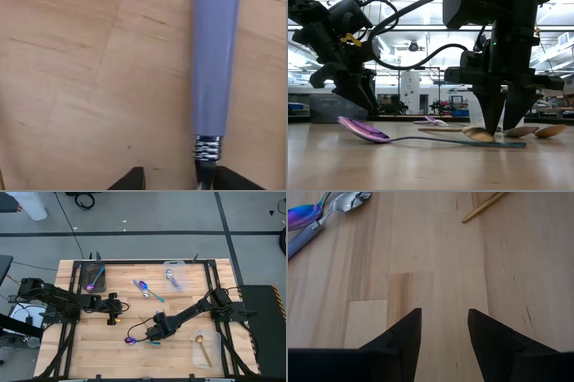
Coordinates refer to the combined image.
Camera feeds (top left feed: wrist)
Q1. Relative to the gripper's current aim, how far over and up or down is the lavender-handled spoon @ (x=209, y=69)? Tell me briefly.
A1. Go 7 millimeters to the right and 42 millimeters up.

